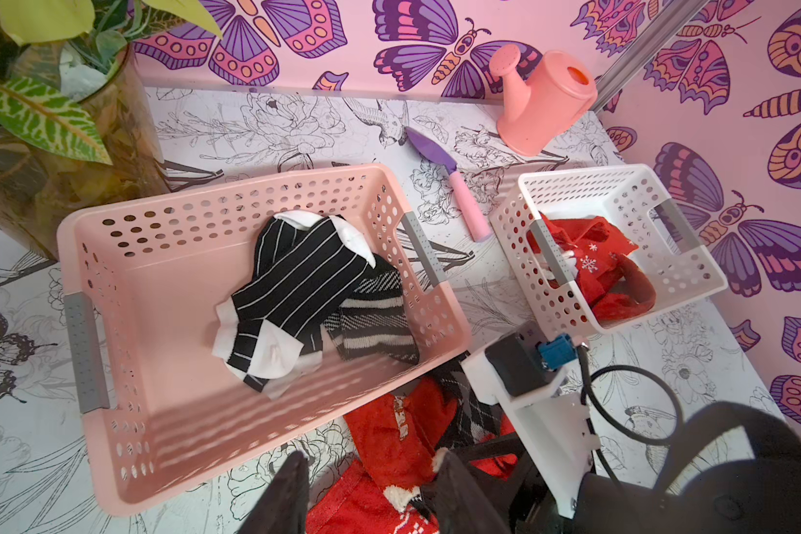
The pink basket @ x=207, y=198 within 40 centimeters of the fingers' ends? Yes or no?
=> Yes
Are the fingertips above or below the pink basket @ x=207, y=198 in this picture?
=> Below
